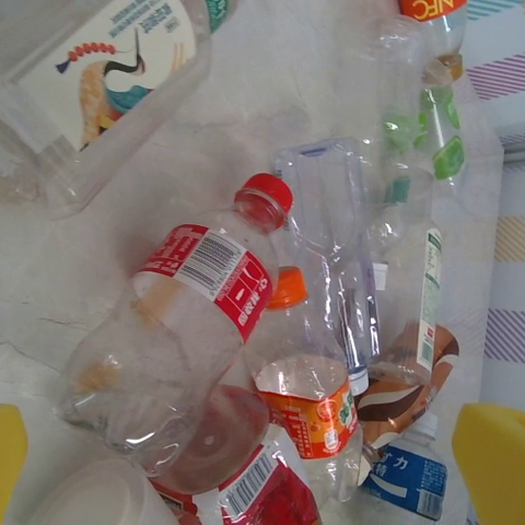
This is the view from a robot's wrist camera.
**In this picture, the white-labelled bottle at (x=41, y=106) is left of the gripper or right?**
left

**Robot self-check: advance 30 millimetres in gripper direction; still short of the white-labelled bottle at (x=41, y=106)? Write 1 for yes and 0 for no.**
1

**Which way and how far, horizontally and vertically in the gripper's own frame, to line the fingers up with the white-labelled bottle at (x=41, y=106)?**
5.8 centimetres to the left; 5.9 centimetres up

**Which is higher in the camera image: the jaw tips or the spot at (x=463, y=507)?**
the jaw tips

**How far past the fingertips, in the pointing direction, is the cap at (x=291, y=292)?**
15.0 centimetres

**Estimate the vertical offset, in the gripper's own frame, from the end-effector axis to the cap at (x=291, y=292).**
5.3 centimetres down

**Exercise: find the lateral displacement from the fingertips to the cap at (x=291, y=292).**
3.2 centimetres to the right

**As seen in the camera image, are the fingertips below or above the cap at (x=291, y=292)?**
below

